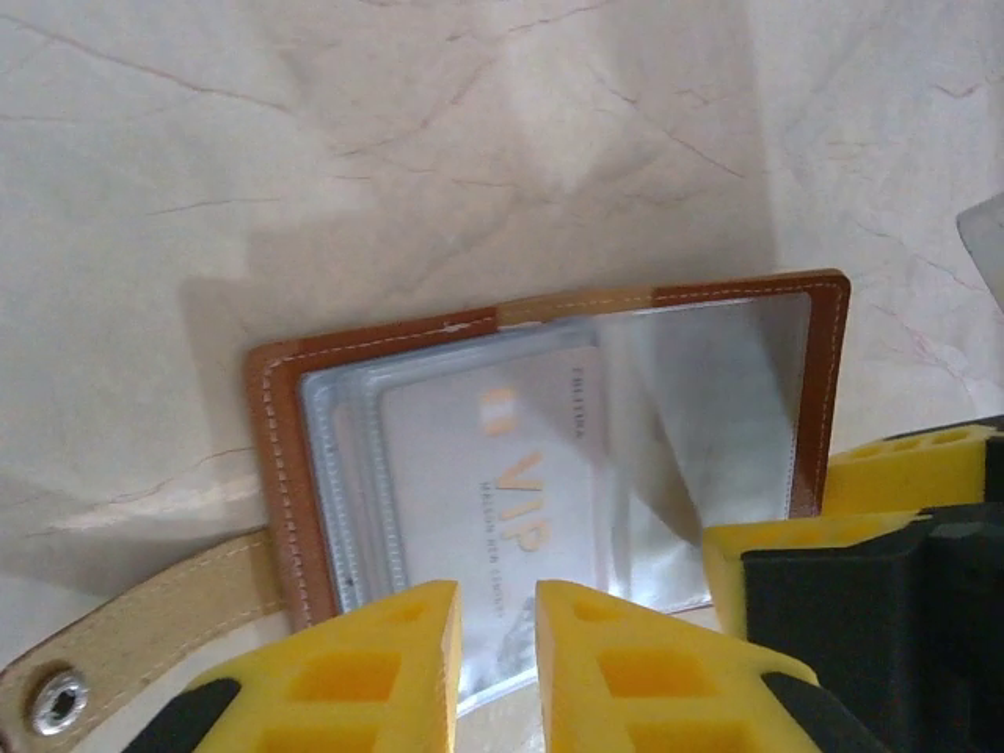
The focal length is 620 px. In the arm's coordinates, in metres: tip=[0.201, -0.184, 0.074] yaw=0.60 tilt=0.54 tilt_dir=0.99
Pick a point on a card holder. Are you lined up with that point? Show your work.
Card holder: at (499, 447)
Spot straight below the gripper: (381, 485)
Gap right in the picture ≈ 0.028 m
Gap up in the picture ≈ 0.005 m
Picture right, in the arm's axes = (cos(yaw), sin(yaw)) = (cos(0.60), sin(0.60)) = (0.825, 0.565)
Picture up, in the arm's axes = (-sin(yaw), cos(yaw)) = (-0.565, 0.825)
Move = gap right · picture right + gap up · picture up = 0.028 · (0.825, 0.565) + 0.005 · (-0.565, 0.825) = (0.020, 0.020) m
New position = tip + move = (0.201, -0.184) + (0.020, 0.020) = (0.221, -0.164) m
Distance to move = √(0.020² + 0.020²) = 0.028 m
Lined up (within 0.02 m)? 0.028 ≥ 0.02, so no
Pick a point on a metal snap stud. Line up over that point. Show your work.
Metal snap stud: at (60, 698)
Spot straight below the gripper: (381, 485)
Gap right in the picture ≈ -0.063 m
Gap up in the picture ≈ -0.023 m
Picture right, in the arm's axes = (cos(yaw), sin(yaw)) = (cos(0.60), sin(0.60)) = (0.825, 0.565)
Picture up, in the arm's axes = (-sin(yaw), cos(yaw)) = (-0.565, 0.825)
Move = gap right · picture right + gap up · picture up = -0.063 · (0.825, 0.565) + (-0.023) · (-0.565, 0.825) = (-0.039, -0.055) m
New position = tip + move = (0.201, -0.184) + (-0.039, -0.055) = (0.162, -0.239) m
Distance to move = √((-0.039)² + (-0.055)²) = 0.067 m
Lined up already (within 0.02 m)? 0.067 ≥ 0.02, so no
